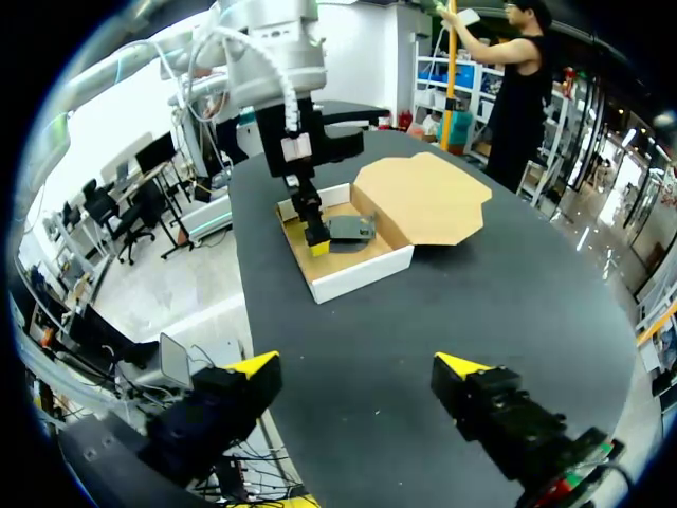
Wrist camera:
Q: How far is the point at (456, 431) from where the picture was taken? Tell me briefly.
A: Depth: 0.172 metres.
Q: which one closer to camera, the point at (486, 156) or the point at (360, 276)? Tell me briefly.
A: I'd say the point at (360, 276).
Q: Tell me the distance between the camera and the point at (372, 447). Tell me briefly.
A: The camera is 0.171 metres from the point at (372, 447).
